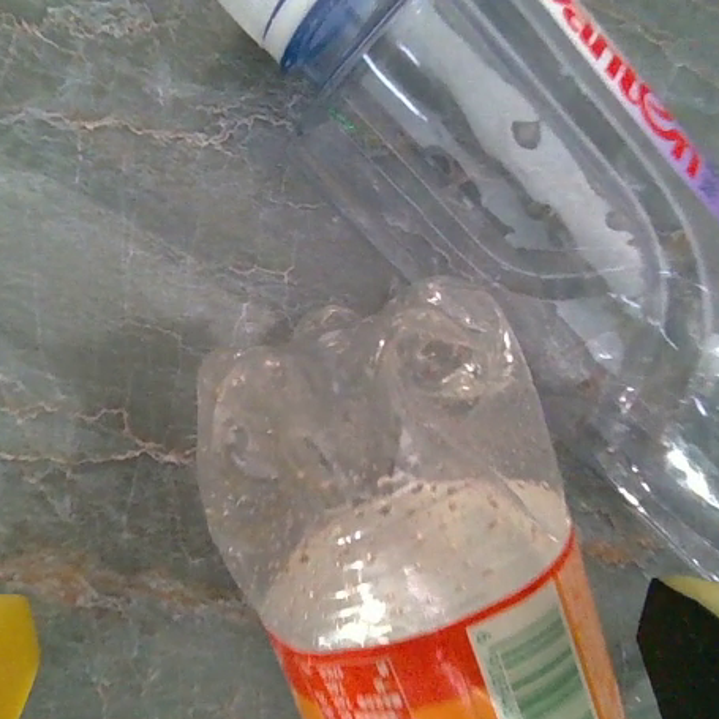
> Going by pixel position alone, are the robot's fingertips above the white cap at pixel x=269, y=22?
no
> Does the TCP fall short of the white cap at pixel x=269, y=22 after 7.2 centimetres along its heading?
no
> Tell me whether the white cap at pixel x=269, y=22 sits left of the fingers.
yes
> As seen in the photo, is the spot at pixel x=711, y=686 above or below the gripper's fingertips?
below
